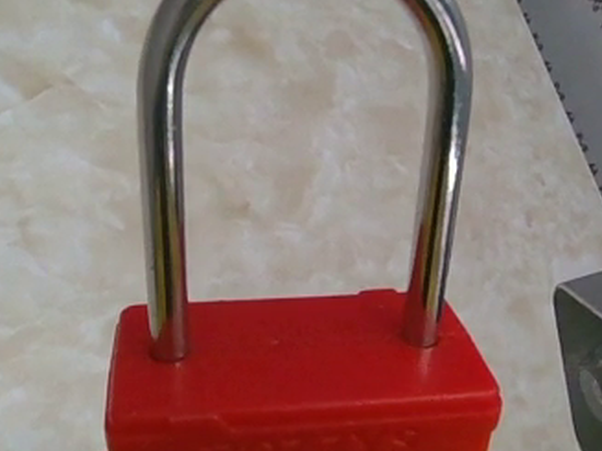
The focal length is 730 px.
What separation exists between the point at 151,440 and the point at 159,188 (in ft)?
0.075

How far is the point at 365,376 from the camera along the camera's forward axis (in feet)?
0.235

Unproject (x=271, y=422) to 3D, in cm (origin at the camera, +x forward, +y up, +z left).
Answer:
(6.7, -1.8, 0.3)

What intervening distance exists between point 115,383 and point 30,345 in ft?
1.033

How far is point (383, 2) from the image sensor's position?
61.1cm

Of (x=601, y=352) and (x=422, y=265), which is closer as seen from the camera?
(x=422, y=265)

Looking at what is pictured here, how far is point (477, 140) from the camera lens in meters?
0.607

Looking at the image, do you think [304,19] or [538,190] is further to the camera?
[538,190]

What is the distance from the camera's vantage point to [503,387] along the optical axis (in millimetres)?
515

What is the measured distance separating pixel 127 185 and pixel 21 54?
3.83 inches

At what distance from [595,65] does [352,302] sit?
72.5cm

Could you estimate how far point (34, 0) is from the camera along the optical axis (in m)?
0.433

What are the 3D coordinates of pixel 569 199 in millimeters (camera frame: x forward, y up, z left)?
(644, 23, -237)

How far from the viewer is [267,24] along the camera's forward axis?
53.0 centimetres

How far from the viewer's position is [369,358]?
74mm

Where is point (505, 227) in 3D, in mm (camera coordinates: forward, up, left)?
(583, -2, -163)

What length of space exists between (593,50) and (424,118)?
0.851ft

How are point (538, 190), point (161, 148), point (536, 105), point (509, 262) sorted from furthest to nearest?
point (536, 105) > point (538, 190) > point (509, 262) > point (161, 148)

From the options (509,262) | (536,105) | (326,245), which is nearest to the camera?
(326,245)

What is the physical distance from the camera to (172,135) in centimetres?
6.2

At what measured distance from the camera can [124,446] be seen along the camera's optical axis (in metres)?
0.065

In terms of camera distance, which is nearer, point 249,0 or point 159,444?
point 159,444

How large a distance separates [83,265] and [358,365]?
0.338 meters
